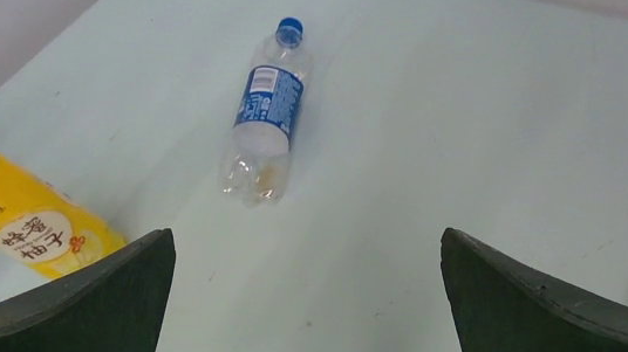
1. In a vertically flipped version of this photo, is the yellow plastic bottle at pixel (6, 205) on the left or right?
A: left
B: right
A
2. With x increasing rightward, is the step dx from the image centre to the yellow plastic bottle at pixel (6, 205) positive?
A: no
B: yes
A
